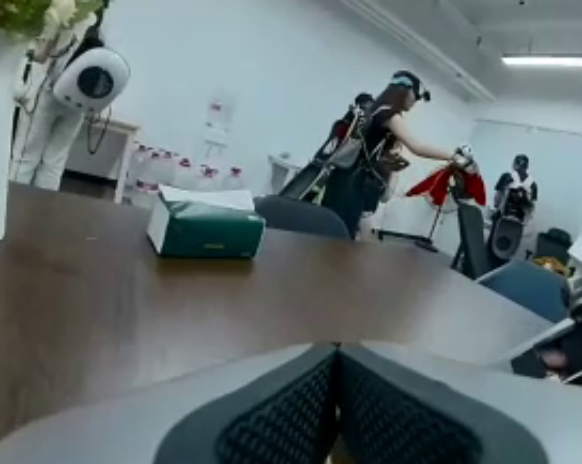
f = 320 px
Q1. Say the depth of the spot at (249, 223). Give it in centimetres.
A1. 50.5 cm

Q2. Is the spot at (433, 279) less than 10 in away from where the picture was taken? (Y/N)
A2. N

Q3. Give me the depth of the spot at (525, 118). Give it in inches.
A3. 152.3 in

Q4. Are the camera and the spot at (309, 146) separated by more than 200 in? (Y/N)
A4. N

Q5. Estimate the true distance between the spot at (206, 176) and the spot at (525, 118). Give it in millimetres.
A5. 4504 mm

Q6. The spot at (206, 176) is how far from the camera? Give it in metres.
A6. 2.936 m

